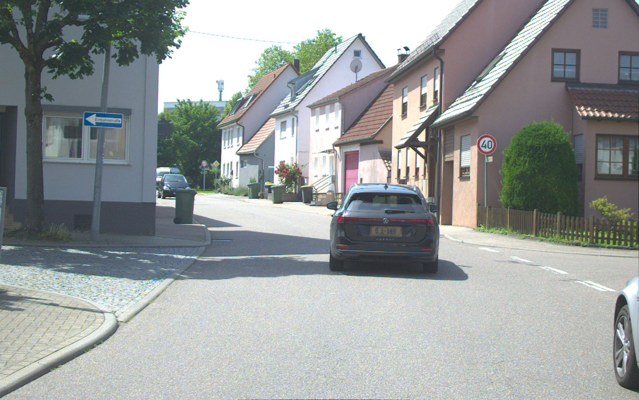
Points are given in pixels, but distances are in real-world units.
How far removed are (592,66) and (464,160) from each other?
17.4 feet

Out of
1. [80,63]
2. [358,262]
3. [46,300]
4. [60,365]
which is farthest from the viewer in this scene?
[80,63]

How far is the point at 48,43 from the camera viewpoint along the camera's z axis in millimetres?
22221

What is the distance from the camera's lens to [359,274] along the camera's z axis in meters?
18.7

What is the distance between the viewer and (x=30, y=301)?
13365 millimetres

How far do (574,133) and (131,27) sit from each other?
1590 cm

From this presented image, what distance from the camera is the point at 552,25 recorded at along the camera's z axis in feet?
116

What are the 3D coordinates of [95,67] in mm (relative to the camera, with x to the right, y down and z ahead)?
(-4334, -2485, 22244)

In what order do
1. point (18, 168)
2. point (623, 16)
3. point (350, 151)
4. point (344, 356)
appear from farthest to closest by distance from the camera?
point (350, 151) → point (623, 16) → point (18, 168) → point (344, 356)

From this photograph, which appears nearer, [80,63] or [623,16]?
[80,63]

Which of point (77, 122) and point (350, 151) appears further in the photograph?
point (350, 151)

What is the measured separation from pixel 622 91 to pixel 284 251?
15.3m

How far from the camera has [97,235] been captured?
2427 centimetres

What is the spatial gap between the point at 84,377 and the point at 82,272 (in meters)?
8.77

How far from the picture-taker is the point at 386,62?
72.8 m

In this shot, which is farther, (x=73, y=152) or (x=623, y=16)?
(x=623, y=16)

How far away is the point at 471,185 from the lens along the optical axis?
120 feet

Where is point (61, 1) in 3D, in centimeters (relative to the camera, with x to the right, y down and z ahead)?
(-460, -346, 2052)

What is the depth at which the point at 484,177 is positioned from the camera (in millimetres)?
34838

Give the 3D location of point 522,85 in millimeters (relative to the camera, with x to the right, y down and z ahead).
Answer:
(6198, -3334, 34564)

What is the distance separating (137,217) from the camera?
25547 mm

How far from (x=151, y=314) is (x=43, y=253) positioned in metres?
7.58

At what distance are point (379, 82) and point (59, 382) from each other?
54072 millimetres
